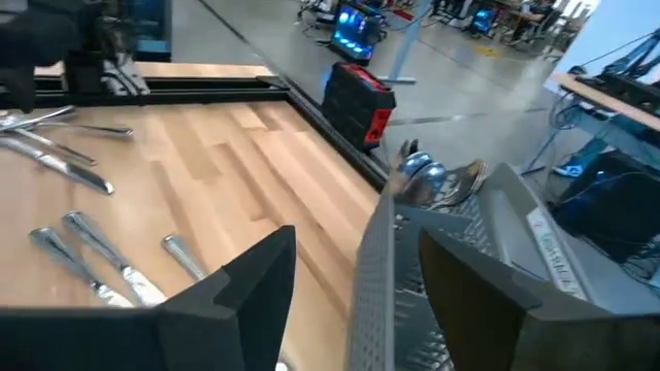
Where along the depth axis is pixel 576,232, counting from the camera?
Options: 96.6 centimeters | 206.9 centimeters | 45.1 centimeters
206.9 centimeters
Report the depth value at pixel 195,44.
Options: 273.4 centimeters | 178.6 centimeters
273.4 centimeters
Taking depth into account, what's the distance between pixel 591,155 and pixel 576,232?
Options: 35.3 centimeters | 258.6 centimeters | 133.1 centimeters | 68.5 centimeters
68.5 centimeters
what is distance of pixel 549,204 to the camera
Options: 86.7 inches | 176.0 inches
86.7 inches
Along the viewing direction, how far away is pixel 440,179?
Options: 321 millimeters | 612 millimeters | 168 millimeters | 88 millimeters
321 millimeters
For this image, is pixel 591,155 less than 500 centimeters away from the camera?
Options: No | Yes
Yes
